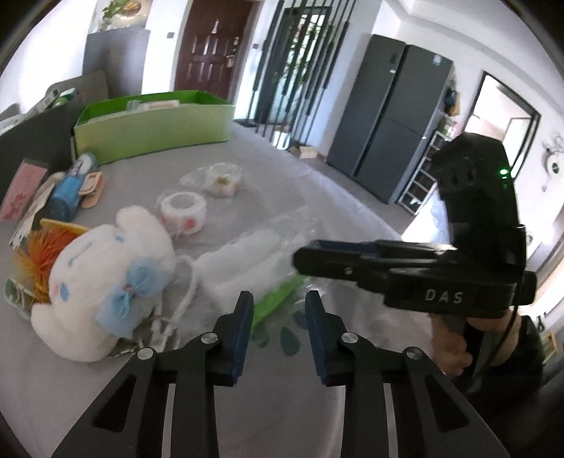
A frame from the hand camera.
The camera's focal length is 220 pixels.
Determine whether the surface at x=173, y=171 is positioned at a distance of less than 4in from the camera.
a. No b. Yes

a

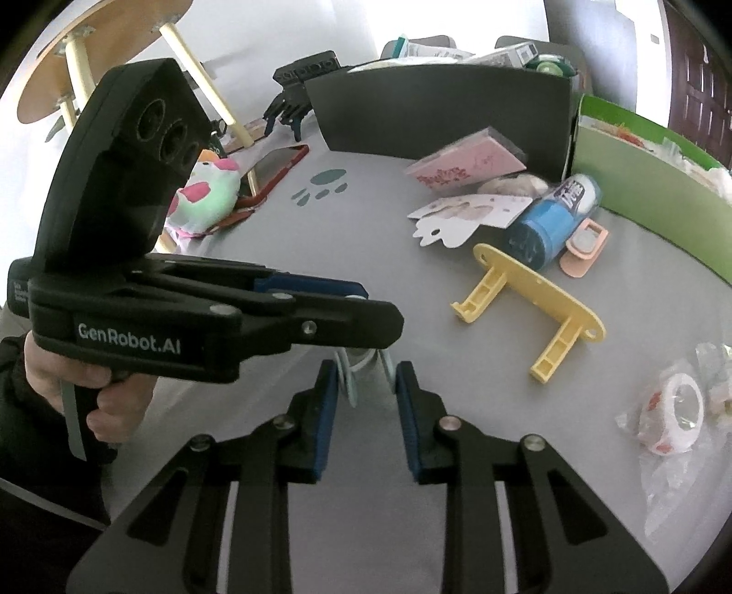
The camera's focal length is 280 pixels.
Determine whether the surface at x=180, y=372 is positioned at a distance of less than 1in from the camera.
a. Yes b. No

b

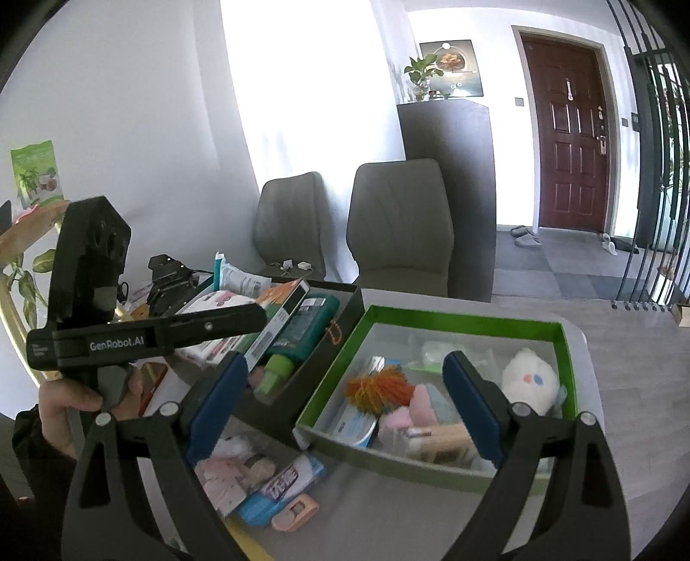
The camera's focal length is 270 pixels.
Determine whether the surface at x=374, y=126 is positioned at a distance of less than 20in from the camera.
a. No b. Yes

a

